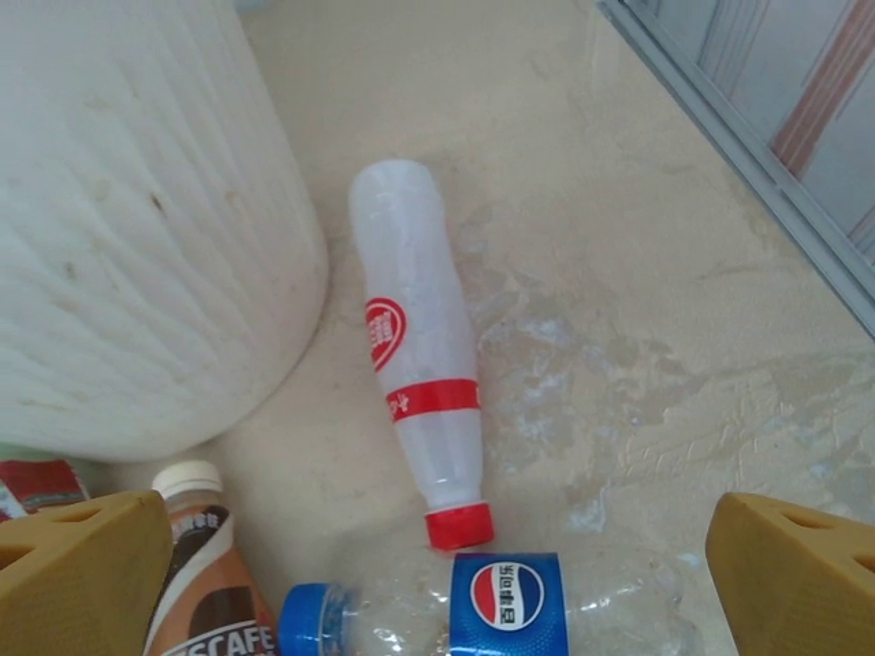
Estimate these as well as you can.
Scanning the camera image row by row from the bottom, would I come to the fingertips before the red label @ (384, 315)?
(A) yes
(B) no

A

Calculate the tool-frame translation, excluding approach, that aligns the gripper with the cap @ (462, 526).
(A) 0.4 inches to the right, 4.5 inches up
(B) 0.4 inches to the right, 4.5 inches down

B

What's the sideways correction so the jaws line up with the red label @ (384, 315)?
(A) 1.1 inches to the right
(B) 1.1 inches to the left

B

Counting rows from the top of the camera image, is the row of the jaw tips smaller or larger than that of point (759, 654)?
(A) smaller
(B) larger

A

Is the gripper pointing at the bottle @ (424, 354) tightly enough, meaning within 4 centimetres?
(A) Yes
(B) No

B

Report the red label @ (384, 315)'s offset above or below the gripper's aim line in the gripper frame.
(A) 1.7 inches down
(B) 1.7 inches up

A

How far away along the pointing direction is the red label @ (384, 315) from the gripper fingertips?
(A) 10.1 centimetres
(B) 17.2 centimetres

B

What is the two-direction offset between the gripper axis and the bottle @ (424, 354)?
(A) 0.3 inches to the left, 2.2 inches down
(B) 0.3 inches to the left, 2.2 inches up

A

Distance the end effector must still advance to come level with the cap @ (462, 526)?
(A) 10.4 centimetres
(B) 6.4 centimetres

A

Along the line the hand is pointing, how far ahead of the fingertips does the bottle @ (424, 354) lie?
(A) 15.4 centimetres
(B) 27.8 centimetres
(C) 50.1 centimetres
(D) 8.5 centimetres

A

